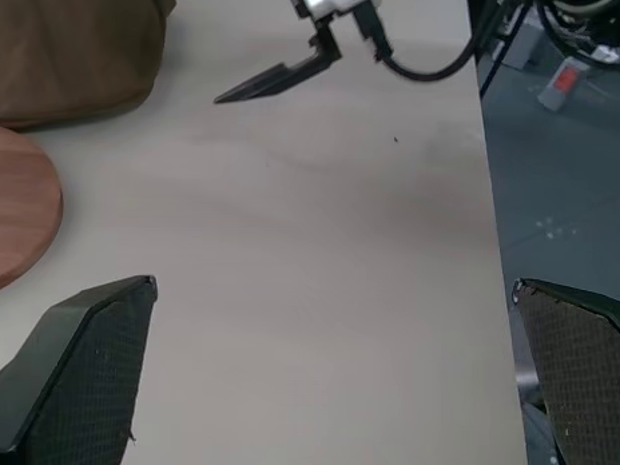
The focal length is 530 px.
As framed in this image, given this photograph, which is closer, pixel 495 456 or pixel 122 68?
pixel 495 456

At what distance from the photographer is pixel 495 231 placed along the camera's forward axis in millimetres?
393

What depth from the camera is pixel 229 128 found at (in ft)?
1.319

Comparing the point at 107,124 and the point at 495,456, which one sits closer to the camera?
the point at 495,456

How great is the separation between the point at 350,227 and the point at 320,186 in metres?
0.041

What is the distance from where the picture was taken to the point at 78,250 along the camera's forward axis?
309 mm

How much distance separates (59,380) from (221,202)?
29.6 cm

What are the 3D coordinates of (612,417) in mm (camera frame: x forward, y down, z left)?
(75, 26, -43)

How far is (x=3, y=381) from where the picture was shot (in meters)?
0.062

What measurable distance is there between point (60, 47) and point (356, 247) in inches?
9.90

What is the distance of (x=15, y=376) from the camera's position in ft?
0.207

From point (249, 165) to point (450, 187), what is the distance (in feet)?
0.512

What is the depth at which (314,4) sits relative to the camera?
268 millimetres

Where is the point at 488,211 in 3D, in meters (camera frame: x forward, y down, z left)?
(0.406, -0.015, -0.134)

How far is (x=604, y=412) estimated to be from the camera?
77mm

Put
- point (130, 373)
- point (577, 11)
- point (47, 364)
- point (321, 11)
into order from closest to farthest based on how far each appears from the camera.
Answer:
point (47, 364) < point (130, 373) < point (321, 11) < point (577, 11)

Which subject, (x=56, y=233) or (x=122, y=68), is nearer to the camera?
(x=56, y=233)

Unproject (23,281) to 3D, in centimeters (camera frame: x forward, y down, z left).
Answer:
(28.8, 2.8, 16.2)

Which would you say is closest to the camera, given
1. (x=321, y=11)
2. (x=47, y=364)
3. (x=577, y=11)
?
(x=47, y=364)

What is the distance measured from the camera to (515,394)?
1.005 feet

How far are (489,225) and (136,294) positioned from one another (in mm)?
346

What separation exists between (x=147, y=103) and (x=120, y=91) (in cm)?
2.2

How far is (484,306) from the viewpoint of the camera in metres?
0.345
